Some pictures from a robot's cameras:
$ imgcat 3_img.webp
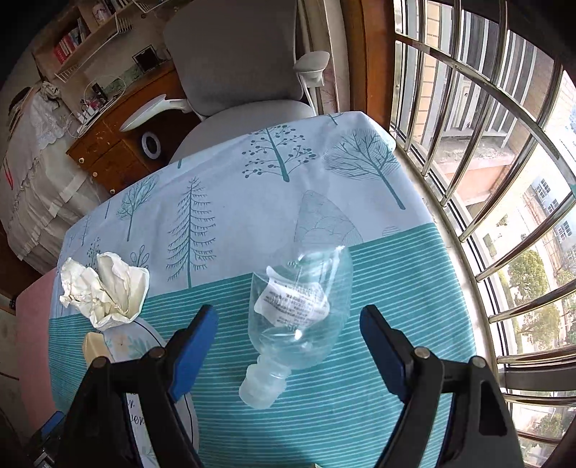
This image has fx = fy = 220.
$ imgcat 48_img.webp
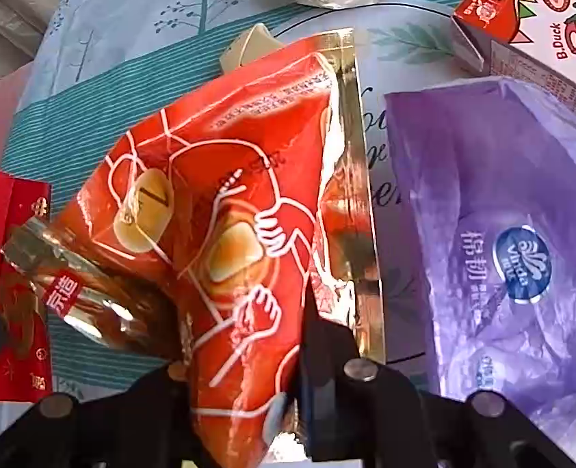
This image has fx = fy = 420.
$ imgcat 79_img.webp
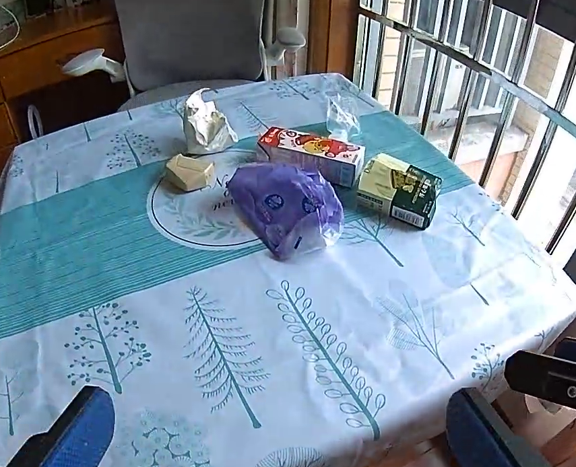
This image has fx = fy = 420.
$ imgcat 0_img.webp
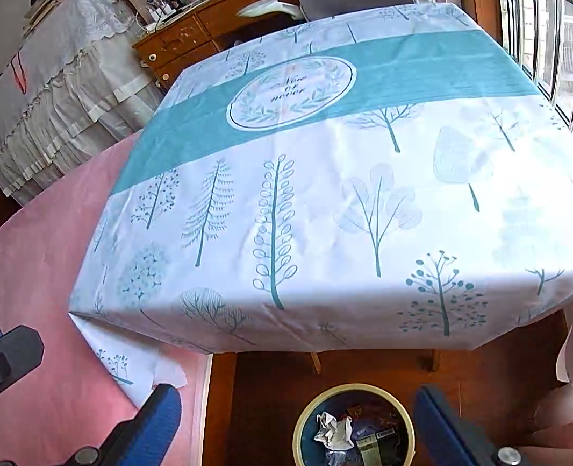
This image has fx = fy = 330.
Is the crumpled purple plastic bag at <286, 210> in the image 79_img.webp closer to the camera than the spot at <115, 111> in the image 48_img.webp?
Nope.
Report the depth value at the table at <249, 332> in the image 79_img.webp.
37.6 centimeters.
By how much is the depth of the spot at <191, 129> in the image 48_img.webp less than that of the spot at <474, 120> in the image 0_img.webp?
19.7 centimeters.
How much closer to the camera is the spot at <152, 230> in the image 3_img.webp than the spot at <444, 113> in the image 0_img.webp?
8.9 centimeters.
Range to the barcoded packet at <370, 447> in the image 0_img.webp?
59.3 centimeters.
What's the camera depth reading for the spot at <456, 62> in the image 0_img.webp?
37.8 centimeters.
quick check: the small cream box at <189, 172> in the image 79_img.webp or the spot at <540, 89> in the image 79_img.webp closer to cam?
The small cream box at <189, 172> in the image 79_img.webp.
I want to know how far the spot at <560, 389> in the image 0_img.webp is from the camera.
44.6 centimeters.
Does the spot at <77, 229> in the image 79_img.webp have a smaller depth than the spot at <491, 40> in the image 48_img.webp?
Nope.
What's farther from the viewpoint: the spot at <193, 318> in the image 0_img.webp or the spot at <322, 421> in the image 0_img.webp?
The spot at <322, 421> in the image 0_img.webp.
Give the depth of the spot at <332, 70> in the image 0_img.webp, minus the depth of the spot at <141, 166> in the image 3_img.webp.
-43.2 centimeters.
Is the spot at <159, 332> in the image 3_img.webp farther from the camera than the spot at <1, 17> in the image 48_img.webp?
Nope.
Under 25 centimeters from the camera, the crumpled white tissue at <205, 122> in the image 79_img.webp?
Nope.
